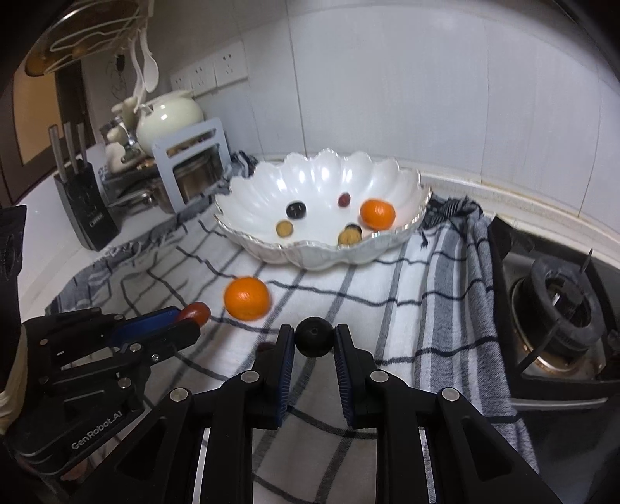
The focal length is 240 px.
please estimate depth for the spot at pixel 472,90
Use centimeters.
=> 23
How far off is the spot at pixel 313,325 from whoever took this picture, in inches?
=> 5
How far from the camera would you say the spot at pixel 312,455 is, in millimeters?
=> 130
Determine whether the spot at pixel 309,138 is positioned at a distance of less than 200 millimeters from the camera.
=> no
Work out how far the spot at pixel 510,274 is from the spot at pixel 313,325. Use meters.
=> 0.26
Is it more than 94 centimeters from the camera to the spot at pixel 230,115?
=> no
